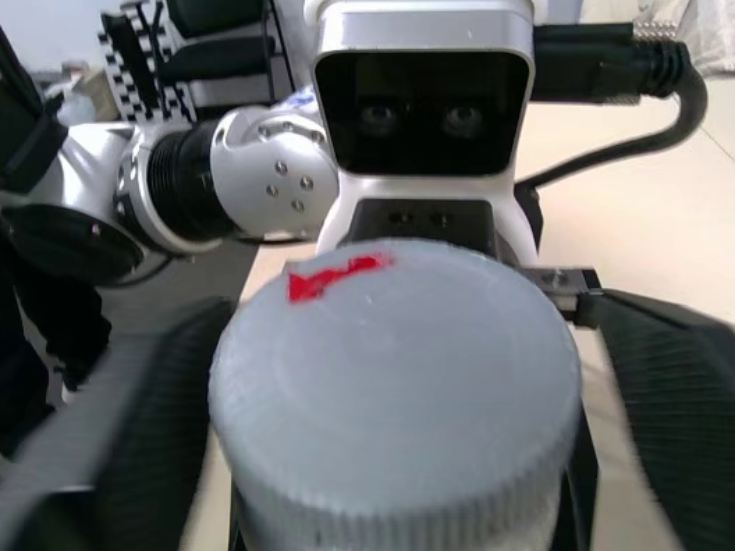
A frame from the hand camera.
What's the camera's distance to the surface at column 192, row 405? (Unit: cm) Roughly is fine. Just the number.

8

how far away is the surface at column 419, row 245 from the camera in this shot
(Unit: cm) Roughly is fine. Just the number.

9

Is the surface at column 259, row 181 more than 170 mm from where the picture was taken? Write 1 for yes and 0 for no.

1

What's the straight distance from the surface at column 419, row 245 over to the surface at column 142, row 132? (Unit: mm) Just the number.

218

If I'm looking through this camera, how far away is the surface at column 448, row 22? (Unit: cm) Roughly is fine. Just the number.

10

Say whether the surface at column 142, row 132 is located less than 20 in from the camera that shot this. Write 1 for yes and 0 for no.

1

